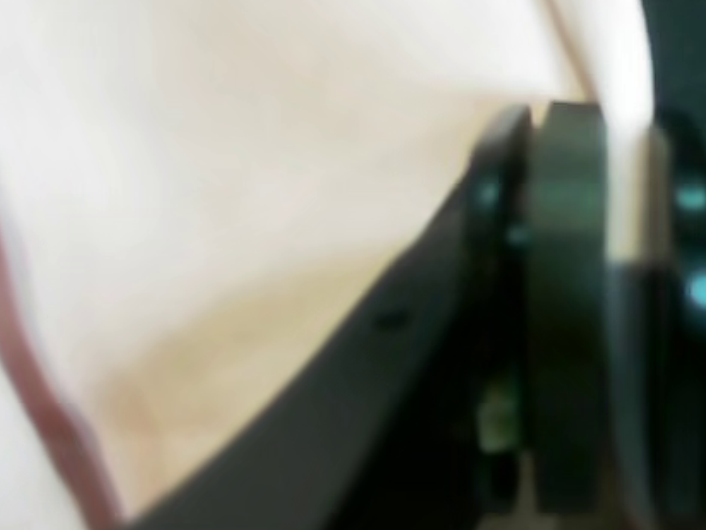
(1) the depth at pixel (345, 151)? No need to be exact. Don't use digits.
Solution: twelve centimetres
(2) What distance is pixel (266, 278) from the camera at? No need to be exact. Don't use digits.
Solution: twelve centimetres
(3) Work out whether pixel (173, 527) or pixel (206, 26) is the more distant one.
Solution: pixel (206, 26)
